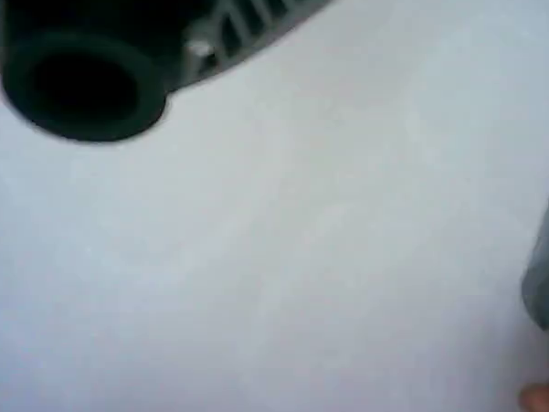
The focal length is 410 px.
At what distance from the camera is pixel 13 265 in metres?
0.242

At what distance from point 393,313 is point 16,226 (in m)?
0.220

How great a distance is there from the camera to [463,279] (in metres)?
0.234

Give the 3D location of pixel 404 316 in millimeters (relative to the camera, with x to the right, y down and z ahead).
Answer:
(75, 64, 242)

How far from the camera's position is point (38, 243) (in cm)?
23.7

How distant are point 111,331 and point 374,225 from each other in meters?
0.168

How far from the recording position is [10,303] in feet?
0.820

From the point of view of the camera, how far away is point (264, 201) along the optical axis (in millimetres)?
225

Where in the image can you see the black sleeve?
[80,89]

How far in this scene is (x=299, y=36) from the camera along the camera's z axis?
19.9cm

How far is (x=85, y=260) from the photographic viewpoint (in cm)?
23.9

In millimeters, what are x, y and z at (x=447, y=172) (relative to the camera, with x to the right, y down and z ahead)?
(89, -18, 215)

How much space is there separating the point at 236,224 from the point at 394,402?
0.151 m

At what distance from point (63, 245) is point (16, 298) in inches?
1.89

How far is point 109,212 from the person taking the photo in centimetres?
23.1
